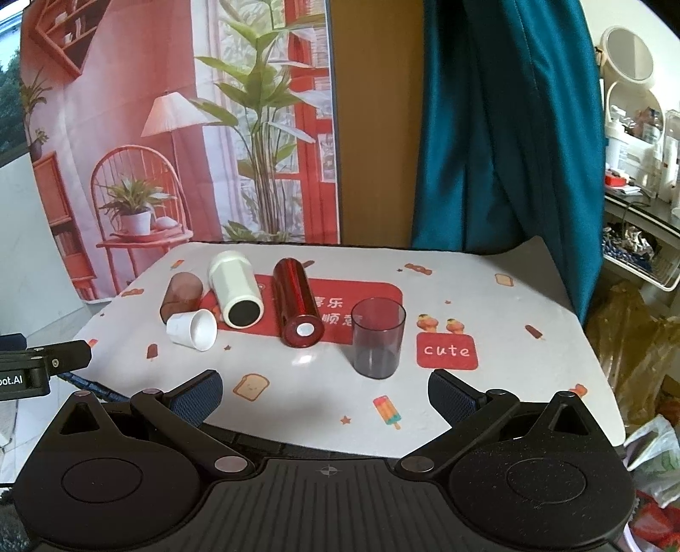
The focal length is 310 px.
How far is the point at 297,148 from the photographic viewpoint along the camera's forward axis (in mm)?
838

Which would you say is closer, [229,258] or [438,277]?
[229,258]

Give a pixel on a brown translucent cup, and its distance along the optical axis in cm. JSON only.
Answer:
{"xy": [182, 294], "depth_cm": 52.2}

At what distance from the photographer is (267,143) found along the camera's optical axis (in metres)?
0.830

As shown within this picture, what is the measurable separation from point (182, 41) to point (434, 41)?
2.300 feet

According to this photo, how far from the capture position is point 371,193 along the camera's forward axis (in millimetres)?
796

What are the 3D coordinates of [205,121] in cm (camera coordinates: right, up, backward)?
(-35.2, 51.5, -78.6)

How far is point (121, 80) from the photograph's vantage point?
2.218 ft

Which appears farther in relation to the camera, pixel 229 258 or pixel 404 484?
pixel 229 258

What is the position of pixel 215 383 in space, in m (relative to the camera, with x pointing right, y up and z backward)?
(-0.045, -0.036, -0.122)

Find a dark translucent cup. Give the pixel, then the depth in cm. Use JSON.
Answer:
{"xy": [378, 338], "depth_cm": 37.0}

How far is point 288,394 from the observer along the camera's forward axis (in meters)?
0.405

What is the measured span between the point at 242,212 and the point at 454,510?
1006mm

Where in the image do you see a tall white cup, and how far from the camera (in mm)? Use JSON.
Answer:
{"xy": [235, 294], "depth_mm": 486}

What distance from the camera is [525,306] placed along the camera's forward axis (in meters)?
0.514

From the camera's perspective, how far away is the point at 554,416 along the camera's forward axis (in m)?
0.064

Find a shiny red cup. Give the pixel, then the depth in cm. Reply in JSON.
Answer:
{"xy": [296, 302], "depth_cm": 48.9}

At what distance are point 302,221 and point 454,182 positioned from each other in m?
0.502

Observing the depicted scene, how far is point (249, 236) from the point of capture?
100.5cm

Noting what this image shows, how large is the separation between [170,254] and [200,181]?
267mm

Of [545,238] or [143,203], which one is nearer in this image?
[545,238]

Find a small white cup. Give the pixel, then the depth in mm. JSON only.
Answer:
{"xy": [192, 329], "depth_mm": 453}

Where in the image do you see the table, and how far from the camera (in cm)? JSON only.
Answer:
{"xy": [510, 361], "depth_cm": 41.4}
